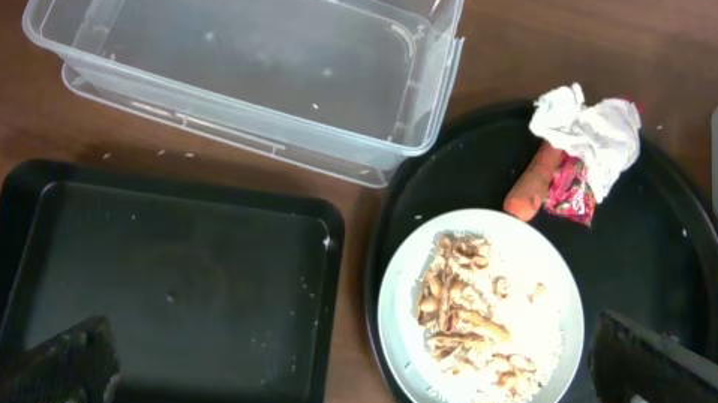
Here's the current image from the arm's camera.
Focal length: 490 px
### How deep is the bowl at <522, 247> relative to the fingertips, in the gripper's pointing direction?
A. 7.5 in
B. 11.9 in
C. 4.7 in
B.

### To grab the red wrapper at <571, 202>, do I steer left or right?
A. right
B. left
A.

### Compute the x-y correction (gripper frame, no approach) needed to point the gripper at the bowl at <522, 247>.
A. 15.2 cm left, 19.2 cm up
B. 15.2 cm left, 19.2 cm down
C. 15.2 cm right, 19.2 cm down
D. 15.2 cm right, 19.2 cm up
C.

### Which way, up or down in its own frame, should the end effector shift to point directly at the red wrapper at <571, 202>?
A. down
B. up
A.

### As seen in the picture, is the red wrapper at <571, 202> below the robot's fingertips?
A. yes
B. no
B.

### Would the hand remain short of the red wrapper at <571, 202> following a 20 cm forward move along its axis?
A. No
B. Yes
B.

